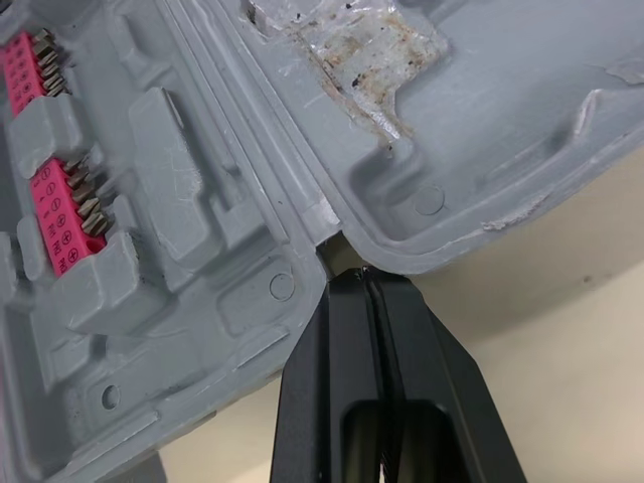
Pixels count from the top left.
Need depth of point (x=85, y=238) from the camera. Tell me briefly. Estimated at 0.131 m.
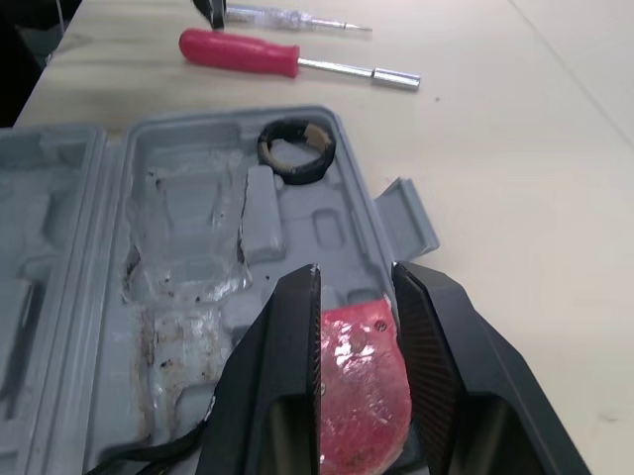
Need depth of the red-handled screwdriver located at (x=248, y=51) from the camera. Tell me briefly. Estimated at 0.276 m.
